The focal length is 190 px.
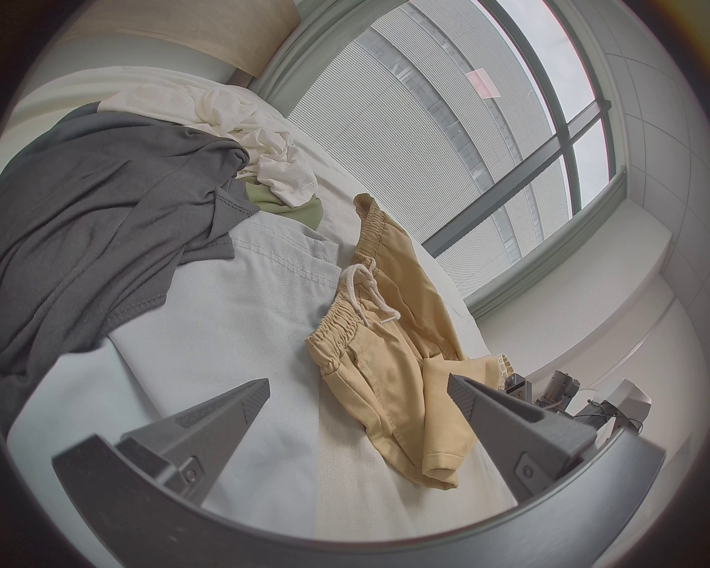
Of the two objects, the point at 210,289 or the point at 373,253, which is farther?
the point at 373,253

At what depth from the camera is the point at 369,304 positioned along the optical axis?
229mm

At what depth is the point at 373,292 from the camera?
9.31 inches

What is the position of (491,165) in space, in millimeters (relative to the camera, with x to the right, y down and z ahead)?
(1010, -871, 1084)

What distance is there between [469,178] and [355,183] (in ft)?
3.109

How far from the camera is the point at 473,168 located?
1107 mm

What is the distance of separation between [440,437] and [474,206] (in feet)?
5.263

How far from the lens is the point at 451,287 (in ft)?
3.818

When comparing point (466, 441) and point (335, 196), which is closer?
point (466, 441)

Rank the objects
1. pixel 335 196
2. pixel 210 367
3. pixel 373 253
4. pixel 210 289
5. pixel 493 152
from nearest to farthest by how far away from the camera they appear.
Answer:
pixel 210 367 < pixel 210 289 < pixel 373 253 < pixel 335 196 < pixel 493 152

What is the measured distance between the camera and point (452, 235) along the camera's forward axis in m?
1.352

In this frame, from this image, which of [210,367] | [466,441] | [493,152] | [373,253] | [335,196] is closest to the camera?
[210,367]

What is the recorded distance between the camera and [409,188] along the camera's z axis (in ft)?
3.959

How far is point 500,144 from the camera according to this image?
96.6 cm

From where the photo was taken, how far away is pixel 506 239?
1.386 metres

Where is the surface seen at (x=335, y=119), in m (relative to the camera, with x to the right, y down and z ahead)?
(-0.112, -0.944, 0.888)

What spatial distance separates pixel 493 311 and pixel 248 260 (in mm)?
2289

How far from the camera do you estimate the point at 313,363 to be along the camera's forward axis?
0.141m

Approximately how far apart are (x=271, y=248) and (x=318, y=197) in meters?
0.264

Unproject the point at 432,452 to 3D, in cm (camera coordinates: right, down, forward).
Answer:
(6.9, 15.1, 12.9)

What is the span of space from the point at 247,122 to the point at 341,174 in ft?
1.853

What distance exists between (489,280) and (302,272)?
2020 millimetres

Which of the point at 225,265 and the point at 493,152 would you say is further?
the point at 493,152
